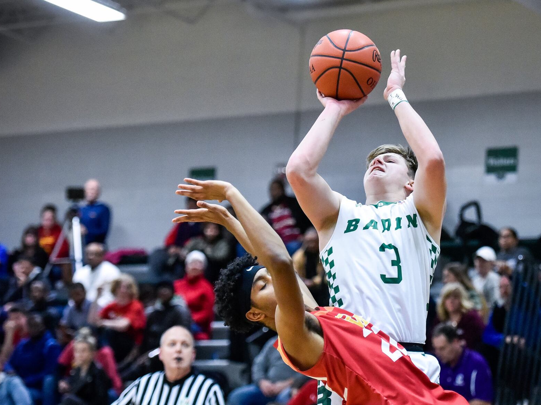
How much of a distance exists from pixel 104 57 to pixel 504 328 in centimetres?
1723

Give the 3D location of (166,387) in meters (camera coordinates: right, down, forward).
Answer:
(-0.74, 1.32, 9.61)

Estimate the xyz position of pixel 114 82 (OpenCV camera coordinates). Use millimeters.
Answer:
(-3155, -2431, 27372)

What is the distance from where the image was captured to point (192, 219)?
5.95m

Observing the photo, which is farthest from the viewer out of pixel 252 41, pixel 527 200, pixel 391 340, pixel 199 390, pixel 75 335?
pixel 252 41

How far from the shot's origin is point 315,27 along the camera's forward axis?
2425 cm

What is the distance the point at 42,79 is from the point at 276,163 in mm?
6293

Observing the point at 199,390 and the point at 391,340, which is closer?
the point at 391,340

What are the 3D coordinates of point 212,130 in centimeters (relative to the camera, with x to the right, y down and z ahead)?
(-111, -139, 2607)

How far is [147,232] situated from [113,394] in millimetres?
12251

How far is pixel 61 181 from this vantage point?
28086mm

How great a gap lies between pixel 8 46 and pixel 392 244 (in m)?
24.1

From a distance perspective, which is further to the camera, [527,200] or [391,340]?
[527,200]

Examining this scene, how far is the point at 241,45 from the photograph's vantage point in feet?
83.1

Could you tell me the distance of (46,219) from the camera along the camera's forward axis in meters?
24.1

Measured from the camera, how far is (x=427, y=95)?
896 inches

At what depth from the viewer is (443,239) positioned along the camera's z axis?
20.4 metres

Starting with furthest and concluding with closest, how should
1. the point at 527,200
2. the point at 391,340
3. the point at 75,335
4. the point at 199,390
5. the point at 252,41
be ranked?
the point at 252,41 → the point at 527,200 → the point at 75,335 → the point at 199,390 → the point at 391,340

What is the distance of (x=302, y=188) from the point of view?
5.59 metres

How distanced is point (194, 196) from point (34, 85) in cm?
2363

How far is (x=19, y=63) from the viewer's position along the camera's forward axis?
2867 centimetres

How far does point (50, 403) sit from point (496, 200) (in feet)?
30.1

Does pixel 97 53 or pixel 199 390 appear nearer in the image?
pixel 199 390
